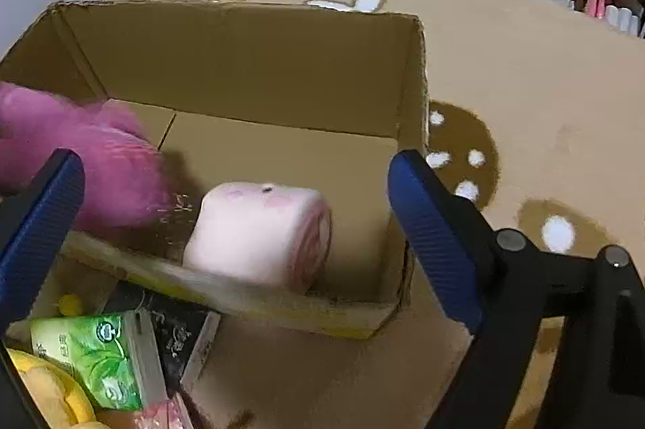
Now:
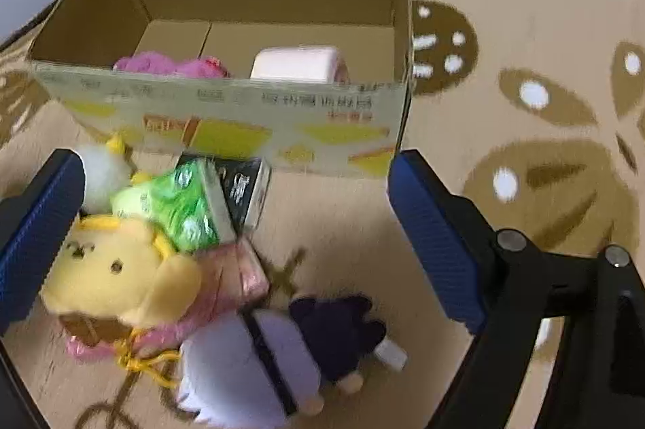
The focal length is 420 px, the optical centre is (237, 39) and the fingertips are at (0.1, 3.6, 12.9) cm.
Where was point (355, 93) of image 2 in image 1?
[324, 306]
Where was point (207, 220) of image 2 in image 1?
[130, 385]
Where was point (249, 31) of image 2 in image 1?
[221, 127]
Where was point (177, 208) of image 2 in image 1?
[97, 362]
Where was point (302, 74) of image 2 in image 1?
[263, 233]
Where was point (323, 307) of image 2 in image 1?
out of view
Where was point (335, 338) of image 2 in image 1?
out of view
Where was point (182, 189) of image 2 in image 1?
[104, 343]
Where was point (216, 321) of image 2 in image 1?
out of view
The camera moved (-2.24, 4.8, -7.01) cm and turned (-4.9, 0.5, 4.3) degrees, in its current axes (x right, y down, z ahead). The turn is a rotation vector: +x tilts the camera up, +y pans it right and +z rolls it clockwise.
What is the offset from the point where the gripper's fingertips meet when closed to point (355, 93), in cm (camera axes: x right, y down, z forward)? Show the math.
In image 1: (324, 306)
Lens distortion: too large to triangulate
Depth by eye ≈ 19.3 cm
Right of the camera ≈ 5.6 cm
Down from the camera ≈ 2.6 cm
Offset = (right, down, depth) - fingertips = (5.6, 2.6, 19.3) - (0.1, 3.6, 12.9) = (5.5, -1.0, 6.4) cm
Would the fingertips close on that exact spot? no
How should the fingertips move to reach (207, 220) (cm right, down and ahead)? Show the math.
In image 1: (130, 385)
Lens distortion: too large to triangulate
Depth by eye ≈ 22.6 cm
Right of the camera ≈ -1.7 cm
Down from the camera ≈ 10.5 cm
Offset = (right, down, depth) - fingertips = (-1.7, 10.5, 22.6) - (0.1, 3.6, 12.9) = (-1.8, 6.9, 9.7) cm
Would the fingertips close on that exact spot? no
